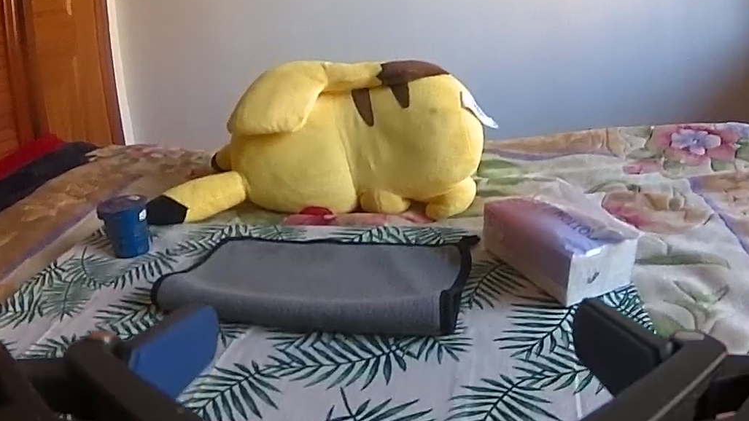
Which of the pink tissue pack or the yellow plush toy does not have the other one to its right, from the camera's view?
the pink tissue pack
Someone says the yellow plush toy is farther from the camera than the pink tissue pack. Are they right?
yes
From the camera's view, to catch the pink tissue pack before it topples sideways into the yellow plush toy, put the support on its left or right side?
left
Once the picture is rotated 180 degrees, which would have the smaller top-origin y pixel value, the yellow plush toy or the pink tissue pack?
the pink tissue pack
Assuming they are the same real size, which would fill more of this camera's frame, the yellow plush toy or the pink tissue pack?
the pink tissue pack
